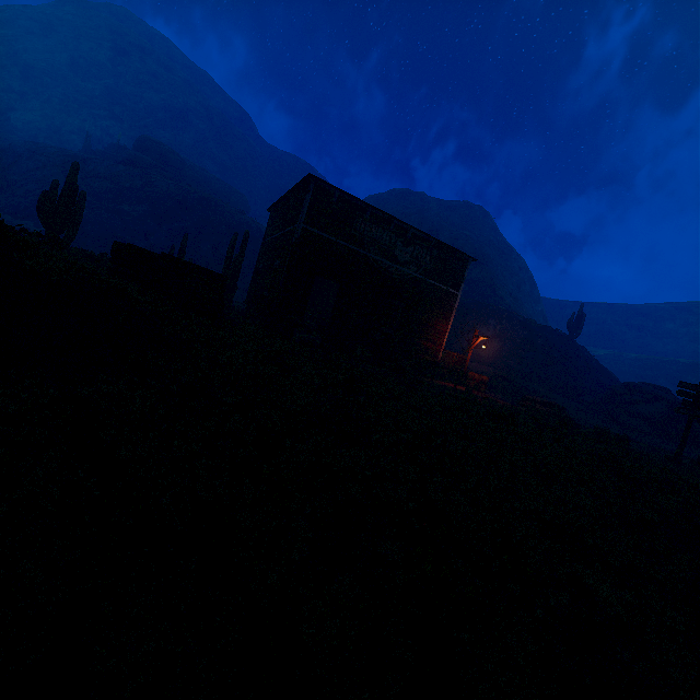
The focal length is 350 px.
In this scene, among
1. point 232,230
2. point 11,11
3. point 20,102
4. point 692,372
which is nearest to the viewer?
point 232,230

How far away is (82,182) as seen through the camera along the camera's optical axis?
3959 cm

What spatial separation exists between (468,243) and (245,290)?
32.6 metres

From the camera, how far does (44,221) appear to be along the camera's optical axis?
15.7 metres

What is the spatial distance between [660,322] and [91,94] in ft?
420

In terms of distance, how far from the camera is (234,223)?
44.0m

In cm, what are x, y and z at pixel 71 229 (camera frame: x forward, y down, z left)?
(1627, -562, 1294)

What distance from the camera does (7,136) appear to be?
54.7m

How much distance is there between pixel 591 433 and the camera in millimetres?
14047

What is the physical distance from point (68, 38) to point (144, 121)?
28489 mm

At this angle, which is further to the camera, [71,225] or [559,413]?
[559,413]

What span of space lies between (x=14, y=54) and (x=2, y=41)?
4503 mm

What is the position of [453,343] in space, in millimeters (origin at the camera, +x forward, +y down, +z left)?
(34906, -600, -10308)

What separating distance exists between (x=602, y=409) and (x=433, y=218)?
3939 cm

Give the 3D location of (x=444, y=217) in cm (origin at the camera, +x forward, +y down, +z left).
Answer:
(5938, -2254, -1605)

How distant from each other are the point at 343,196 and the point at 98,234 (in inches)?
1272

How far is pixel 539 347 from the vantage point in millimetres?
33406

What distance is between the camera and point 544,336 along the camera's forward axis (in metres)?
34.5

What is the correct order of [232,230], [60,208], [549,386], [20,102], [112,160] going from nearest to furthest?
1. [60,208]
2. [549,386]
3. [232,230]
4. [112,160]
5. [20,102]

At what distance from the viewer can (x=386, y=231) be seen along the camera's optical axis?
17484 millimetres

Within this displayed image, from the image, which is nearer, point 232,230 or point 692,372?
point 232,230

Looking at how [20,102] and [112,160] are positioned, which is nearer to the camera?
[112,160]

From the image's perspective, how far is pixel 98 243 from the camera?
35.2 metres
